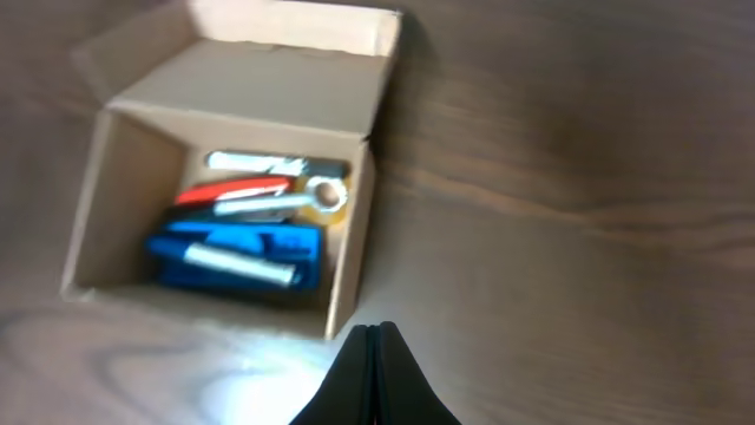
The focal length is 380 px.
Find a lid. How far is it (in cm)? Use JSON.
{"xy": [300, 77], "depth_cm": 31.0}
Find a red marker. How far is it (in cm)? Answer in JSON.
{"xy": [266, 184], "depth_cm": 33.5}
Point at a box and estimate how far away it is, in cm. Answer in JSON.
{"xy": [221, 74], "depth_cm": 30.8}
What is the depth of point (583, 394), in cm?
31.9
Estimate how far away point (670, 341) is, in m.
0.317
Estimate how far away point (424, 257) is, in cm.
34.1
